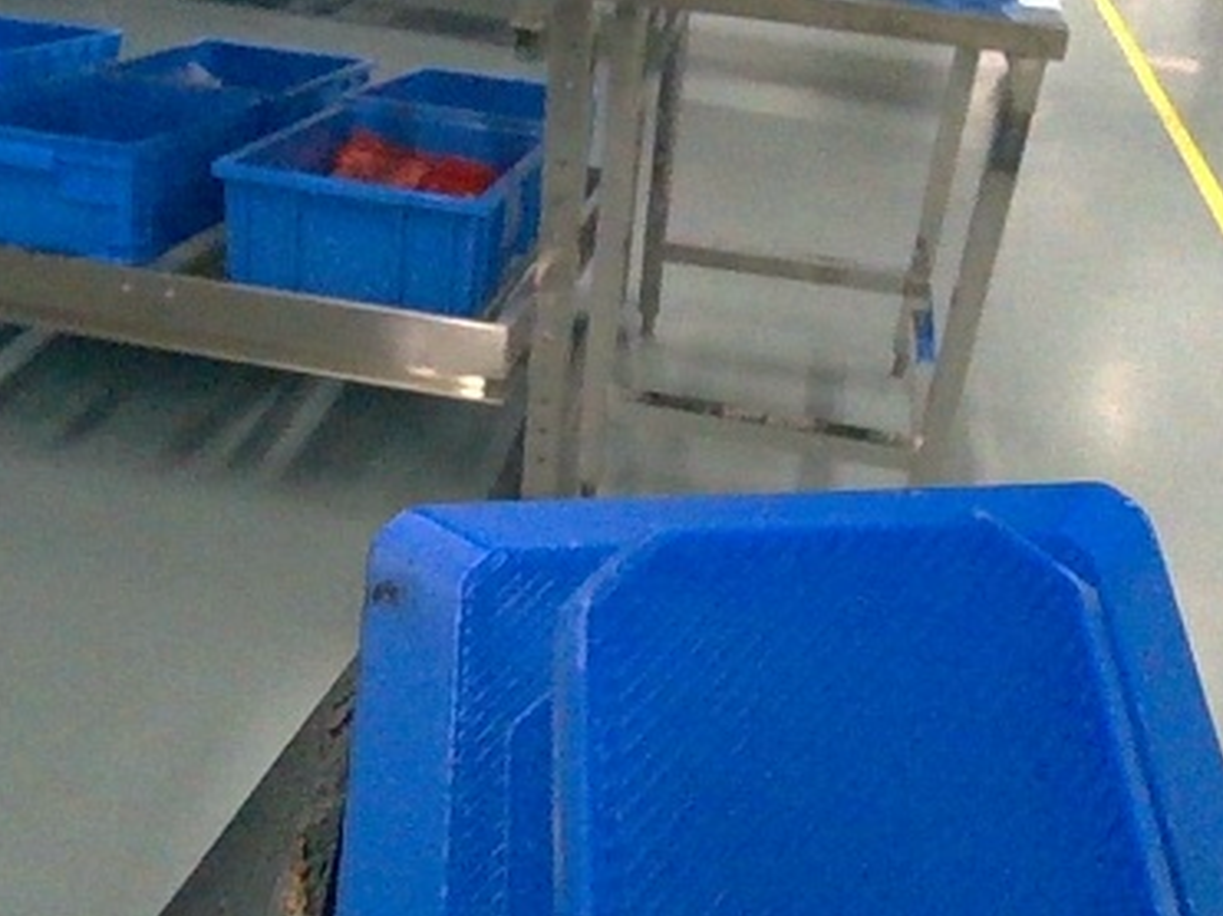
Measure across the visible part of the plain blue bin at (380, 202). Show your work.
True size ≈ 38.8 cm
Edge pixels: (223, 176), (522, 226)
Apparent size = √((522 − 223)² + (226 − 176)²) = 303 px
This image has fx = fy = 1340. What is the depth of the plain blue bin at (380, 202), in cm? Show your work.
Distance from the camera = focal length × true size ÷ apparent size = 1340 × 38.8 ÷ 303 = 171.6 cm
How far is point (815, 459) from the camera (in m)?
2.151
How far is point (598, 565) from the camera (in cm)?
7.1
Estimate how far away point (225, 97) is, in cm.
211.6
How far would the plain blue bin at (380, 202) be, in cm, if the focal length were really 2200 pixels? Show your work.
Distance from the camera = focal length × true size ÷ apparent size = 2200 × 38.8 ÷ 303 = 281.7 cm
